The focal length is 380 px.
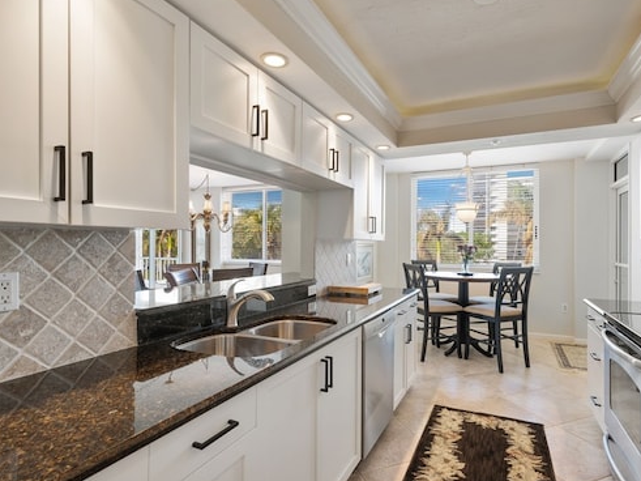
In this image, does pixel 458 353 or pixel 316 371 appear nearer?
pixel 316 371

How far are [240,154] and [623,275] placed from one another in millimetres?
4606

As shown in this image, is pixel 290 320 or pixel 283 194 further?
pixel 283 194

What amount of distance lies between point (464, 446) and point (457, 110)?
8.34 ft

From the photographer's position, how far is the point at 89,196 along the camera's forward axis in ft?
3.67

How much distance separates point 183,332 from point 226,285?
2.35 ft

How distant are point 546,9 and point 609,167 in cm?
372

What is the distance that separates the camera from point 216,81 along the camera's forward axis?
164cm

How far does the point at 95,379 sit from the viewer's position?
1.18m

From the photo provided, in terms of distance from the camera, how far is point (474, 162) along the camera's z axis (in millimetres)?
5125

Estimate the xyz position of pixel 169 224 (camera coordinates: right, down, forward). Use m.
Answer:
(-0.54, -0.06, 1.40)

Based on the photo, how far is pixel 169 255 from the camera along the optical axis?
5710mm

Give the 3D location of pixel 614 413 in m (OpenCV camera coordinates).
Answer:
(1.65, 0.97, 1.97)

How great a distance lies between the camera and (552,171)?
4978mm

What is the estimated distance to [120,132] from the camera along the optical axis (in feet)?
4.11

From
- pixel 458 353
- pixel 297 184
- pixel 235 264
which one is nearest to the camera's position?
pixel 297 184

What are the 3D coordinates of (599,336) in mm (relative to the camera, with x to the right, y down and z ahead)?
(1849, 634, 2347)

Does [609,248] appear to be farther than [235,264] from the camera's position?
No

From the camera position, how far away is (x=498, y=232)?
5.32m

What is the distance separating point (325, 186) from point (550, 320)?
402cm

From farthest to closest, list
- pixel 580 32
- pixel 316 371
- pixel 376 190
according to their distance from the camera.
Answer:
pixel 376 190, pixel 580 32, pixel 316 371

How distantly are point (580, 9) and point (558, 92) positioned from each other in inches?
39.8

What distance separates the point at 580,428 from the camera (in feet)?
8.38
